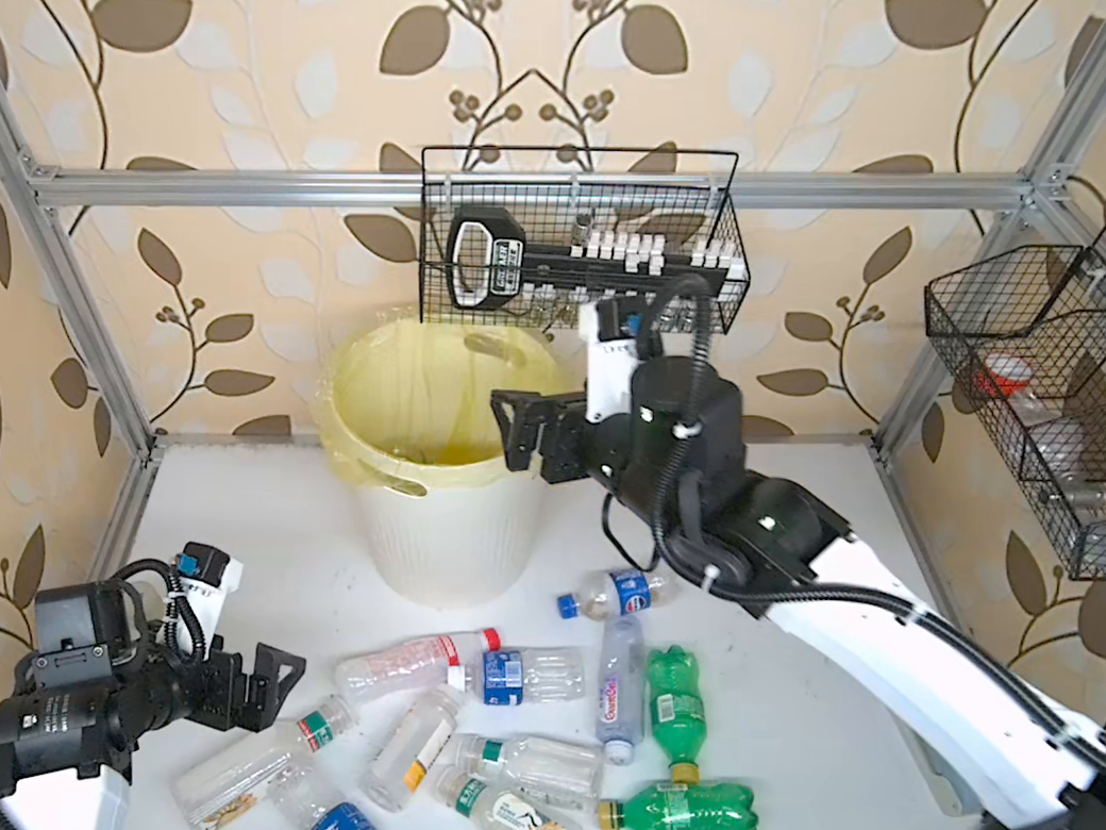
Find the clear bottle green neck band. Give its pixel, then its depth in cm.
(558, 775), 87.7 cm
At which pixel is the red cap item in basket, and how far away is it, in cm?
(1006, 374), 81.7 cm
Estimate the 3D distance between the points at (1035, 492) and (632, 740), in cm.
47.2
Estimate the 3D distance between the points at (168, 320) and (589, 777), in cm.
82.2
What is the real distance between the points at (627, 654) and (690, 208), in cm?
54.4
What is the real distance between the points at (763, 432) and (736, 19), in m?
0.594
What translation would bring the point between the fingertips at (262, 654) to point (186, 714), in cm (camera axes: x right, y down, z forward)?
-3.1, 2.8, -11.2
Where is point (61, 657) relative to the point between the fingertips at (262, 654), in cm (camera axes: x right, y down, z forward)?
-8.5, -3.3, -20.2
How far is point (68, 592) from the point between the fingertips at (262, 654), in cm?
22.9
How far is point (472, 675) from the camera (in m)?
0.925
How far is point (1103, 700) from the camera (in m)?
0.845
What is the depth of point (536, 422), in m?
0.612
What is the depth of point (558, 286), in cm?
86.6
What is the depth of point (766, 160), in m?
0.915
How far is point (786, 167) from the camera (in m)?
0.924
